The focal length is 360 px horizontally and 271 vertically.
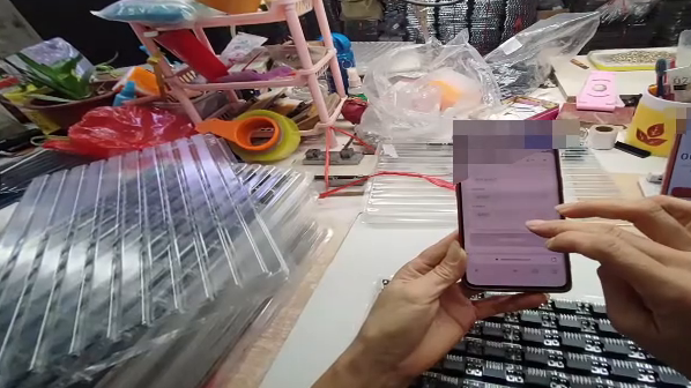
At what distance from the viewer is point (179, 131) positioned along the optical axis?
29.08 inches

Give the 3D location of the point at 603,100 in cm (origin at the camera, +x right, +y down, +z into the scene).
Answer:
(51.1, -24.6, 63.4)

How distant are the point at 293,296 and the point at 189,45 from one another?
0.54 metres

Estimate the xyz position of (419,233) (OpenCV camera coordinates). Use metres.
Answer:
(0.094, 0.063, 0.451)

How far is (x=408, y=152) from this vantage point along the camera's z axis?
58.4 cm

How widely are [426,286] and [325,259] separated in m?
0.23

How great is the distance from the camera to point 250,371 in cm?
37.2

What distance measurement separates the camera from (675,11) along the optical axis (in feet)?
5.74

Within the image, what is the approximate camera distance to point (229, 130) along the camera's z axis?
2.202 ft

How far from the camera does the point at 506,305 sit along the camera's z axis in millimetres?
267

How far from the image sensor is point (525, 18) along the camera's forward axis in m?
2.52

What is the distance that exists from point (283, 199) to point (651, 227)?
319 millimetres

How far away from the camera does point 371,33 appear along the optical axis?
3223mm

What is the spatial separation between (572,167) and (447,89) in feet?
0.96

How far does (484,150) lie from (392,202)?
0.24 m

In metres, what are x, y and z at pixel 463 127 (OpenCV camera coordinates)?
(0.093, -0.069, 0.269)

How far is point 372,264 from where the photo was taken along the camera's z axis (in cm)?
43.6
